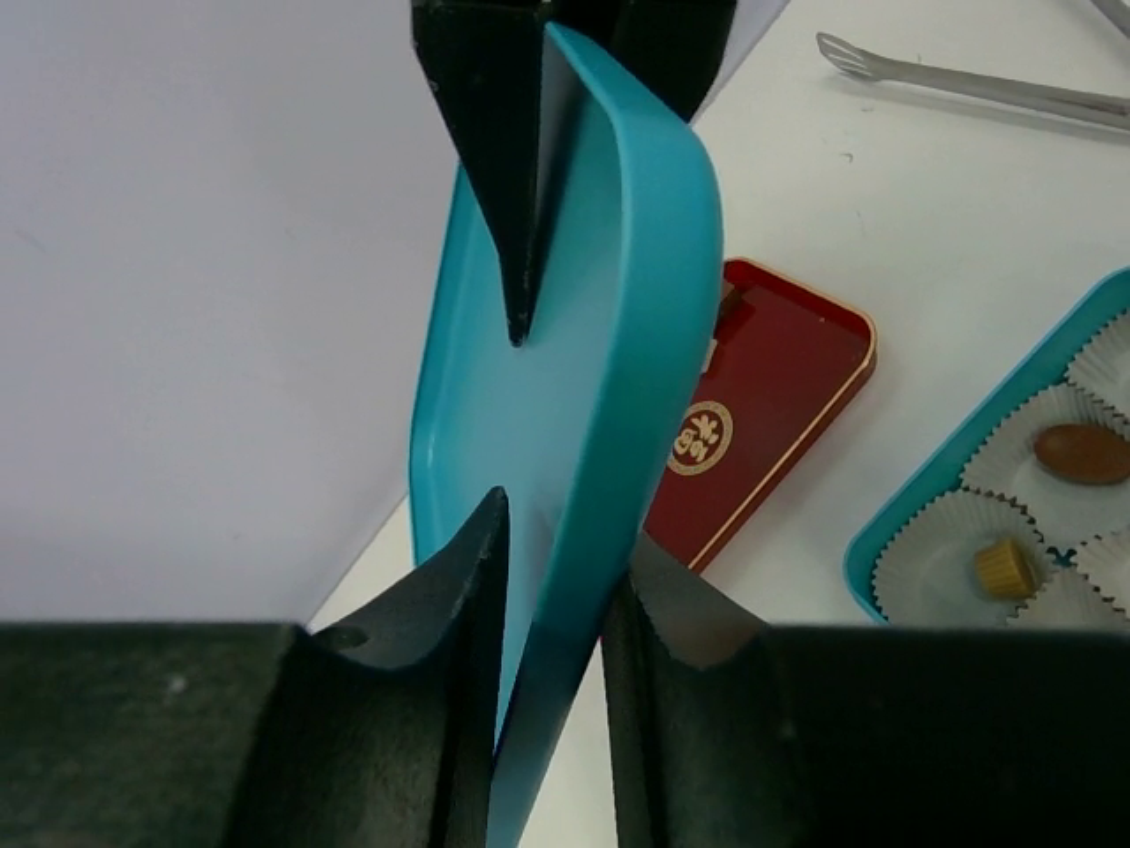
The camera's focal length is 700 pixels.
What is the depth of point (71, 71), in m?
0.476
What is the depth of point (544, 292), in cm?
15.8
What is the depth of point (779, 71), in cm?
59.8
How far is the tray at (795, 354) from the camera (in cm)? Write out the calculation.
Real size ≈ 16.9 cm
Edge pixels: (732, 536), (808, 288)
Size in pixels = √((808 - 732)² + (536 - 288)²) = 259 px
Depth = focal length × real size / size in pixels = 700 × 16.9 / 259 = 45.7 cm
